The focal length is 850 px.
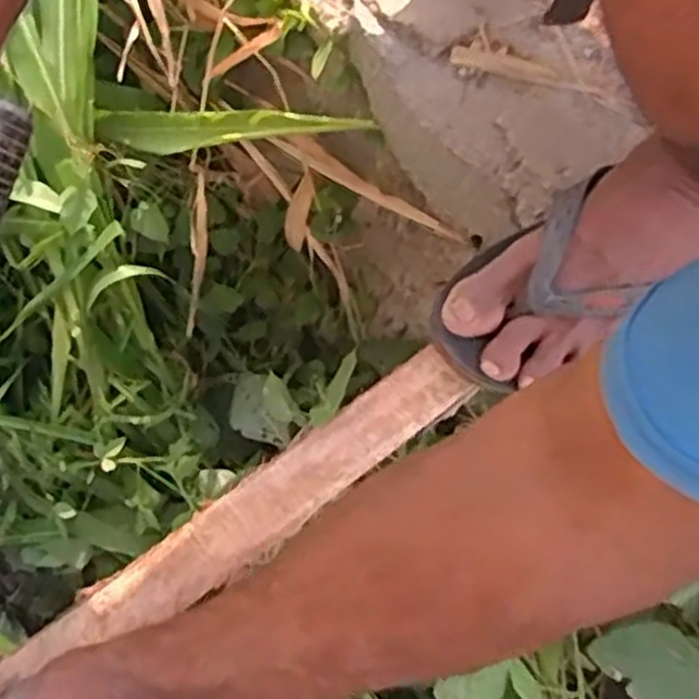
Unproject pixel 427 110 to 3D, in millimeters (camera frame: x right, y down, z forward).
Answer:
(59, -186, 656)

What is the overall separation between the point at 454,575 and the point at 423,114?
0.436 metres

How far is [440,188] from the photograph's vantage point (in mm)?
673

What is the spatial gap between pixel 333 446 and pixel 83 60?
0.438m

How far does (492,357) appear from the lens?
0.532 metres

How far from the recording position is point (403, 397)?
537 mm

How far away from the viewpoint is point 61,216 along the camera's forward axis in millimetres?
747

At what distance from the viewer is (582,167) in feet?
2.159

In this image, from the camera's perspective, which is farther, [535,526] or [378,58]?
[378,58]

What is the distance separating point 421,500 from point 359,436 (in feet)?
0.684

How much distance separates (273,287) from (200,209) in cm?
18.9

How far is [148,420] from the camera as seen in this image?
909mm

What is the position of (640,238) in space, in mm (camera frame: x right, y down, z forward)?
(162, -65, 503)

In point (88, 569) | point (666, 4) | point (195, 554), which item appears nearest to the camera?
point (666, 4)

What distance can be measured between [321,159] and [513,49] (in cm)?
20.2

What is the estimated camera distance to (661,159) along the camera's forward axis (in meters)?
0.497

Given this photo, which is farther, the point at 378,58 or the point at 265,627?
the point at 378,58

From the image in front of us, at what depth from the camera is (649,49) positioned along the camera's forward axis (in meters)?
0.187

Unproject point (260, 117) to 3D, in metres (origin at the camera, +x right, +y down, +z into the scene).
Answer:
(-0.079, -0.207, 0.735)

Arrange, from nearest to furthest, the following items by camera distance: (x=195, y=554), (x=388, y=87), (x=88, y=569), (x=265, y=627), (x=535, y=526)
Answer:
1. (x=535, y=526)
2. (x=265, y=627)
3. (x=195, y=554)
4. (x=388, y=87)
5. (x=88, y=569)

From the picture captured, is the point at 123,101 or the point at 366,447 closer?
the point at 366,447

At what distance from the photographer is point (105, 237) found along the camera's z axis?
771 millimetres

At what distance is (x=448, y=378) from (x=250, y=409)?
40.0 cm
